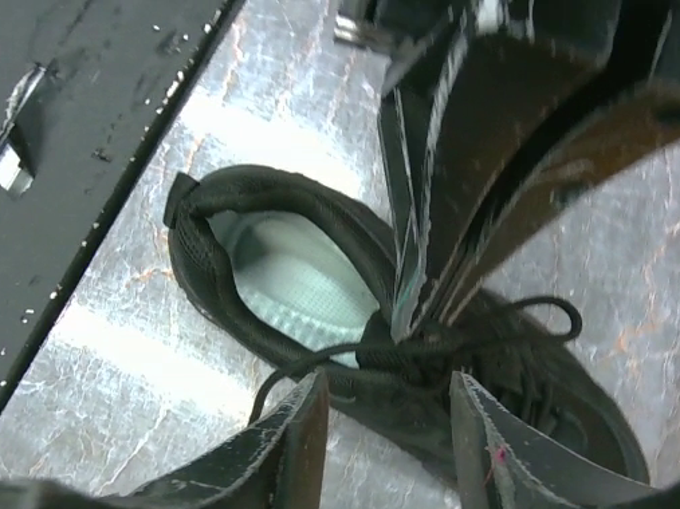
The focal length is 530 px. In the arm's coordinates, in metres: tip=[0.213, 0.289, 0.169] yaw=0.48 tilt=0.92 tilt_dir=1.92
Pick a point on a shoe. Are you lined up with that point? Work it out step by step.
Shoe: pixel (286, 263)
Going straight down, the gripper lands at: (368, 382)
Error right in the image: about -0.032 m
Error up in the image: about 0.053 m
Image right, in the arm's axes = (cos(yaw), sin(yaw)) = (cos(0.48), sin(0.48)) = (0.887, 0.462)
Image up, in the arm's axes = (-sin(yaw), cos(yaw)) = (-0.462, 0.887)
Move = error right * image right + error up * image up = -0.032 * (0.887, 0.462) + 0.053 * (-0.462, 0.887) = (-0.053, 0.032) m
New position = tip + move = (0.213, 0.289) + (-0.053, 0.032) = (0.160, 0.321) m
Length of the move = sqrt((-0.053)^2 + 0.032^2) = 0.062 m
Lined up (within 0.02 m)? 0.062 >= 0.02, so no
